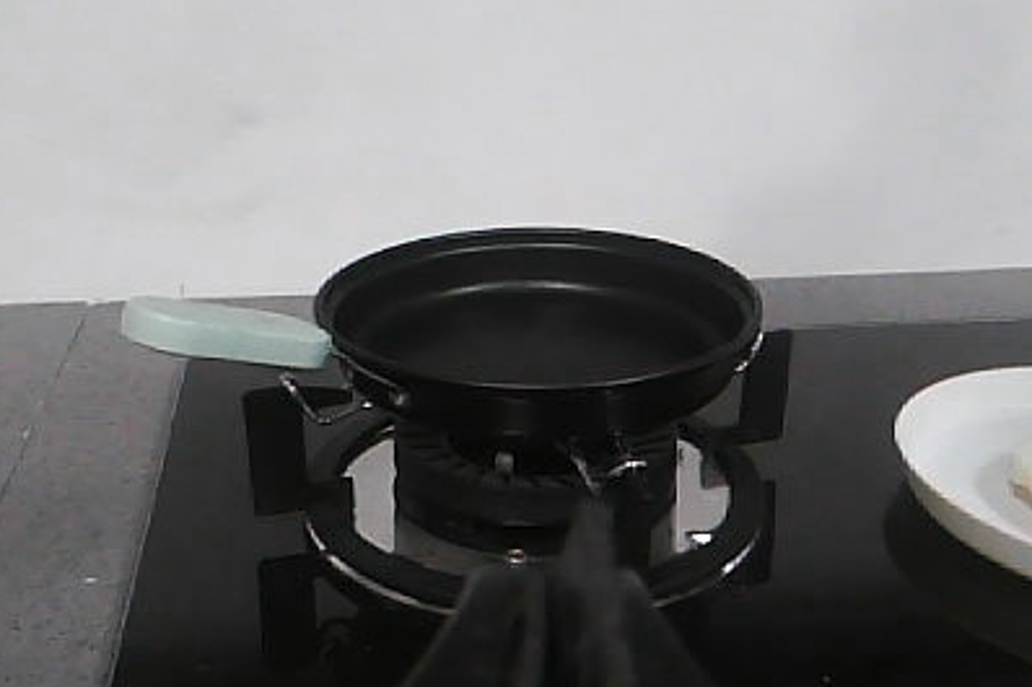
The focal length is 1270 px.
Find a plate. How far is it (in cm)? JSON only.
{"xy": [960, 431], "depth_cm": 55.0}
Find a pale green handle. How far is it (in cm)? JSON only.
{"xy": [187, 327], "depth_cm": 37.2}
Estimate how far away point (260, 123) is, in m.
0.690
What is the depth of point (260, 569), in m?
0.459
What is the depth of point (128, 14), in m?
0.654
